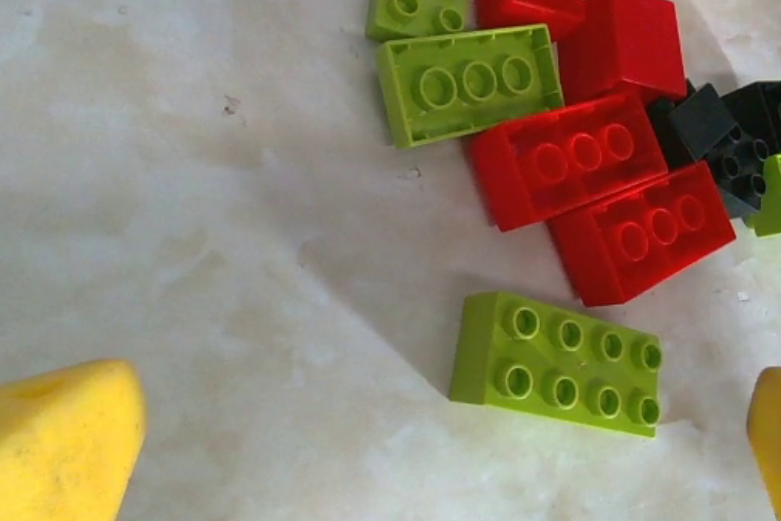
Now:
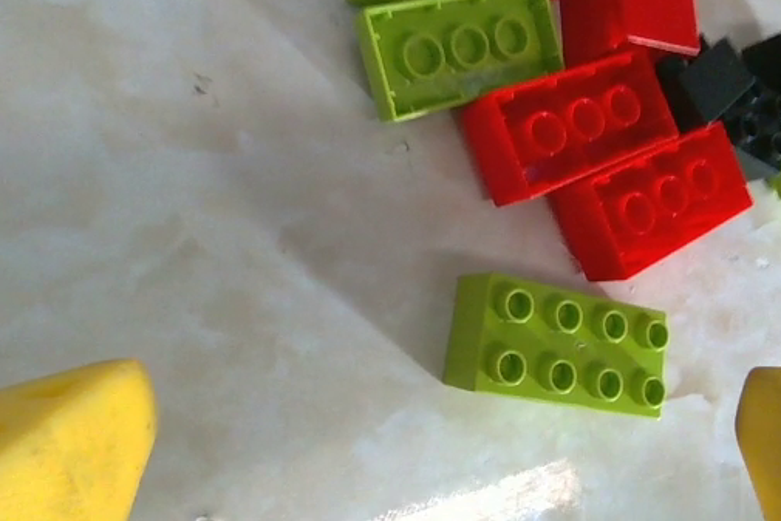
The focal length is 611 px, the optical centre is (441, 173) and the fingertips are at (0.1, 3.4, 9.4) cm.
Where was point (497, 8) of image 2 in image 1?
[504, 48]
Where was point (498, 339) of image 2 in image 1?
[506, 354]
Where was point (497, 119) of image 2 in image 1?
[505, 148]
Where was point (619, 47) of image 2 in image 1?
[614, 87]
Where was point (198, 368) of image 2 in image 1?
[218, 376]
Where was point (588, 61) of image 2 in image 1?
[586, 99]
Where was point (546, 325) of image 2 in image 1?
[550, 343]
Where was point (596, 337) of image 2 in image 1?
[595, 356]
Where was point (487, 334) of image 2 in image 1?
[496, 350]
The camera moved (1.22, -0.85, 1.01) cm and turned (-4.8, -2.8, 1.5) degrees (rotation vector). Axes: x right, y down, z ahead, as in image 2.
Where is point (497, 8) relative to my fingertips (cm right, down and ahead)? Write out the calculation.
Same point in image 1: (504, 48)
Lens distortion: small
Without the rotation = (504, 48) rotated by (4.8, 2.8, -1.5) degrees = (532, -9)
Shift in x = 532 - 497 = 35 px
Pixels from centre = 532 - 441 = 91 px
Depth = (focal length × move right - pixels from centre × move ahead) / shift = (611 × 1.22 - 91 × 1.01) / 35 = (745.42 - 91.91) / 35 = 653.51 / 35 = 18.7 cm
Right of the camera = (x - centre x) × depth / focal length = (497 - 441) × 18.7 / 611 = 1.7 cm
Down from the camera = (y - centre y) × depth / focal length = (8 - 173) × 18.7 / 611 = -5.0 cm
Offset = (right, down, depth) - fingertips = (1.7, -5.0, 18.7) - (0.1, 3.4, 9.4) = (1.6, -8.4, 9.3) cm
Between the fingers? no
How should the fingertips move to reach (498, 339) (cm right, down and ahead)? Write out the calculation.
Same point in image 1: (506, 354)
Lens distortion: small
Without the rotation = (506, 354) rotated by (4.8, 2.8, -1.5) degrees = (539, 298)
Shift in x = 539 - 498 = 41 px
Pixels from centre = 539 - 441 = 98 px
Depth = (focal length × move right - pixels from centre × move ahead) / shift = (611 × 1.22 - 98 × 1.01) / 41 = (745.42 - 98.98) / 41 = 646.44 / 41 = 15.8 cm
Right of the camera = (x - centre x) × depth / focal length = (498 - 441) × 15.8 / 611 = 1.5 cm
Down from the camera = (y - centre y) × depth / focal length = (339 - 173) × 15.8 / 611 = 4.3 cm
Offset = (right, down, depth) - fingertips = (1.5, 4.3, 15.8) - (0.1, 3.4, 9.4) = (1.4, 0.9, 6.4) cm
Between the fingers? no
